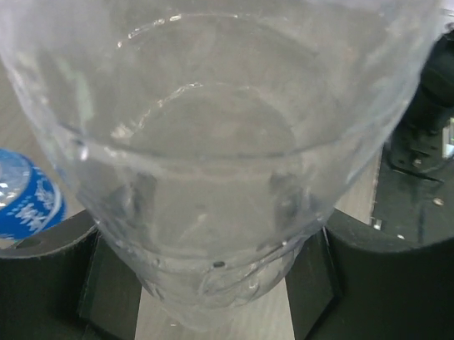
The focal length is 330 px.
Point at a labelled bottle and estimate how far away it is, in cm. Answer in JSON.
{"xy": [7, 199], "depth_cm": 21.8}
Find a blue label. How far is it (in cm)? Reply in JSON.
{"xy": [38, 209], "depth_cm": 24.1}
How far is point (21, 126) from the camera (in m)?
0.459
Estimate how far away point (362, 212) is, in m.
0.407
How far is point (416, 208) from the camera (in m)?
0.407
